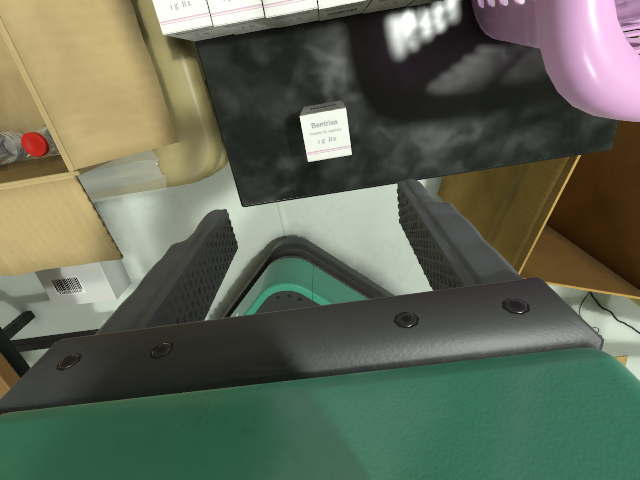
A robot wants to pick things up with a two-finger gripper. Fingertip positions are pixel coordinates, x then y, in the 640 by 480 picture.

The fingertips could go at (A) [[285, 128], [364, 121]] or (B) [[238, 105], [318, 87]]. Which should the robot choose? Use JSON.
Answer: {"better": "A", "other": "slips"}

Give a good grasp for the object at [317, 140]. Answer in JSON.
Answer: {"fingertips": [[292, 135], [359, 123]]}

